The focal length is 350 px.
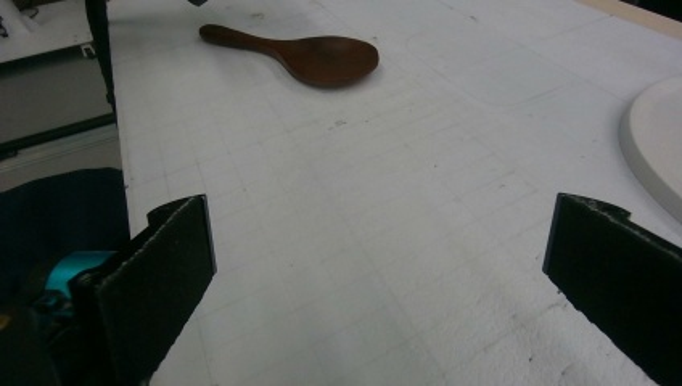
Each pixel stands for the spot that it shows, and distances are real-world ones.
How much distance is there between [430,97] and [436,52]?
80 mm

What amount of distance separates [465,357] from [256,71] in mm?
299

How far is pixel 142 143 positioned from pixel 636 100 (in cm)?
38.4

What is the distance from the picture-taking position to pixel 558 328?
16.6cm

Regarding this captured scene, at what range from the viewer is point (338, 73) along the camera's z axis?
0.317m

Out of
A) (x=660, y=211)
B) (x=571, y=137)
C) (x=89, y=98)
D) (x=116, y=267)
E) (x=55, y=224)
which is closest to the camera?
(x=116, y=267)

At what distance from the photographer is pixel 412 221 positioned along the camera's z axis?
213mm

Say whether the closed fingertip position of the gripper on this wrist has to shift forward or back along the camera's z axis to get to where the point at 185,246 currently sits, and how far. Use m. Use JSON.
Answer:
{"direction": "back", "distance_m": 0.031}

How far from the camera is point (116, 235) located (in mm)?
301

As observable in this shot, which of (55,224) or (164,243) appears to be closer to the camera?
(164,243)

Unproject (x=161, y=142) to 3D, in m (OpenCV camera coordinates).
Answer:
(-0.142, -0.040, 0.277)

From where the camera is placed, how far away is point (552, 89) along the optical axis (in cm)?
29.4

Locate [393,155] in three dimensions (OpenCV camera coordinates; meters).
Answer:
(0.038, -0.027, 0.252)

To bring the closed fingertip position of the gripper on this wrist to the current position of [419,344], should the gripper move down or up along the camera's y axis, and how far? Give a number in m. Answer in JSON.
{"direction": "down", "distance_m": 0.066}

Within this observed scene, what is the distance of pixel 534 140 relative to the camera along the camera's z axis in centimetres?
25.3

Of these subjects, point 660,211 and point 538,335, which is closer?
point 538,335

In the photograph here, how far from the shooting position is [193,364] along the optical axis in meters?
0.165

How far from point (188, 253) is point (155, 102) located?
0.285 m

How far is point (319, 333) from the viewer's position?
6.76 inches

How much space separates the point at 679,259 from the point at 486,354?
119 mm

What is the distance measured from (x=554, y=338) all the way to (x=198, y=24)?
459mm

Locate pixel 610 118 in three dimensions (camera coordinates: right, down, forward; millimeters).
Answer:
(207, -57, 265)

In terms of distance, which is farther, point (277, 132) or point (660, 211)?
point (277, 132)

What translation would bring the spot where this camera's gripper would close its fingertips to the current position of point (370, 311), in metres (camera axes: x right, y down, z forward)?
(0.007, 0.054, 0.065)

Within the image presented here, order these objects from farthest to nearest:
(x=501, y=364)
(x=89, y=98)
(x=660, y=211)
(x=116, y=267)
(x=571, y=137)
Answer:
(x=89, y=98), (x=571, y=137), (x=660, y=211), (x=501, y=364), (x=116, y=267)

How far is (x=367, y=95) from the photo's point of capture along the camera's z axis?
303 mm

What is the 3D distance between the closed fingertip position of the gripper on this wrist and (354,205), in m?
0.111
